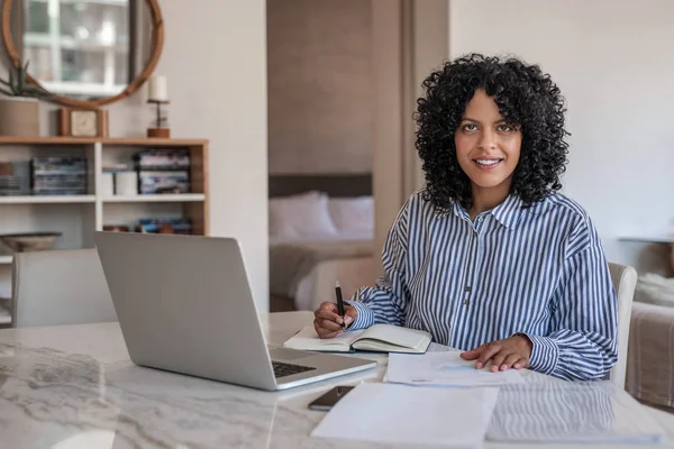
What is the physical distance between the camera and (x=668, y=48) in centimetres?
428

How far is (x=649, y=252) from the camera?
4.29 metres

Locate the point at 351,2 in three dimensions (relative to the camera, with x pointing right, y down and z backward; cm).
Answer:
(11, -178, -706)

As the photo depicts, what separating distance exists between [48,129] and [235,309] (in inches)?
105

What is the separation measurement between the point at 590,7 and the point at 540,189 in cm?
278

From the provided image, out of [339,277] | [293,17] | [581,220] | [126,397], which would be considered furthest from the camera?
[293,17]

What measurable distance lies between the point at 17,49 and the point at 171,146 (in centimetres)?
72

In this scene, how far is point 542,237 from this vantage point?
163 centimetres

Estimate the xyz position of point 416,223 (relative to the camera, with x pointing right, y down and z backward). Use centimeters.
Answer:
(17, 0, -185)

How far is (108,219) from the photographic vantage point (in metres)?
3.74

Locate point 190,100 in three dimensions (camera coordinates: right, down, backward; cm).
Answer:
(-64, -54, -381)

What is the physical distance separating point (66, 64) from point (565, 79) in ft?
7.40

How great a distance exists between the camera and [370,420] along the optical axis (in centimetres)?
106

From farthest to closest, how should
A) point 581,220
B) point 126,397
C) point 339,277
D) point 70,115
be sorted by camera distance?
1. point 339,277
2. point 70,115
3. point 581,220
4. point 126,397

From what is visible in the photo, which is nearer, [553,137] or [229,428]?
[229,428]

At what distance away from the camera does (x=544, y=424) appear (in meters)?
1.03

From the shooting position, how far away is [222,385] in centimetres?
128

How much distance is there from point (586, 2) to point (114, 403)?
3.56 meters

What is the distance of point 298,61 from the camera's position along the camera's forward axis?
22.9 feet

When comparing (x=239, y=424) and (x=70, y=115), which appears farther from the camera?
(x=70, y=115)

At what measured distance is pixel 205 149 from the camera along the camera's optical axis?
11.6 feet

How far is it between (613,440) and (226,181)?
3059 millimetres
